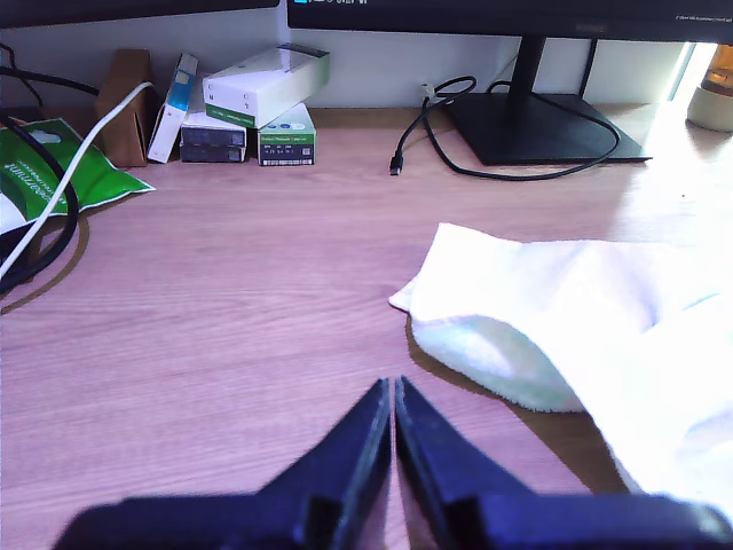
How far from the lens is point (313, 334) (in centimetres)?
29.7

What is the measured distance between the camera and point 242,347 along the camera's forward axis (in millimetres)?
285

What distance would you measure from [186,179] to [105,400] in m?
0.228

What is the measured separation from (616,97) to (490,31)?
293 mm

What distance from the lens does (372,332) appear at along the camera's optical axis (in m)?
0.302

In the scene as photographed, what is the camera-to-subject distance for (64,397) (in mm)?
251

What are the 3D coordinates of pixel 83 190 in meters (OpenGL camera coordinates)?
(-0.212, 0.066, -0.380)

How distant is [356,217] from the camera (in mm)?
402

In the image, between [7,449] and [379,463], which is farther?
[7,449]

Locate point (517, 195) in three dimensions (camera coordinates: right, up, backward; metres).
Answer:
(0.124, 0.075, -0.449)

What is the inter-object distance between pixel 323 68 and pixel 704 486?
465 mm

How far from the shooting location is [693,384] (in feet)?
0.908

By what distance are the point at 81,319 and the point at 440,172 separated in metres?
0.311

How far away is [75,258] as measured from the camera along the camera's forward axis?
1.102 ft

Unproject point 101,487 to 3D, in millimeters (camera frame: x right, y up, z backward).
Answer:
(-114, -86, -217)

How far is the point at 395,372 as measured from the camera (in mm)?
279

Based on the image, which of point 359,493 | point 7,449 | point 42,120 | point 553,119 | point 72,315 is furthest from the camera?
point 553,119

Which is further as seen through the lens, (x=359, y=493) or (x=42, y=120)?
(x=42, y=120)

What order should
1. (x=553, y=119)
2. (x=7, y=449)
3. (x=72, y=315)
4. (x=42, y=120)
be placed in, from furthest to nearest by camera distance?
(x=553, y=119), (x=42, y=120), (x=72, y=315), (x=7, y=449)

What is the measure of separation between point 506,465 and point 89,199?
13.01 inches

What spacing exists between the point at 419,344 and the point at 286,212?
6.86 inches

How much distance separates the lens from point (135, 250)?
1.139 ft
